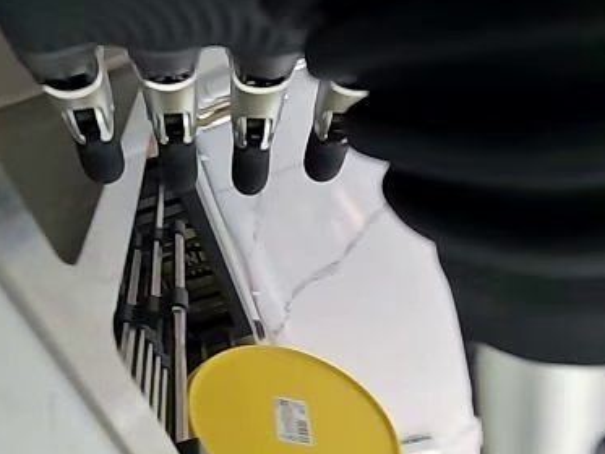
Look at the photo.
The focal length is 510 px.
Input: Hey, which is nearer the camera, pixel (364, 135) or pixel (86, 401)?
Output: pixel (364, 135)
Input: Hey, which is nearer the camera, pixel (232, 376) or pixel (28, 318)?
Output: pixel (28, 318)
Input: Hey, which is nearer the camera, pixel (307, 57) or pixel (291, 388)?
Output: pixel (307, 57)
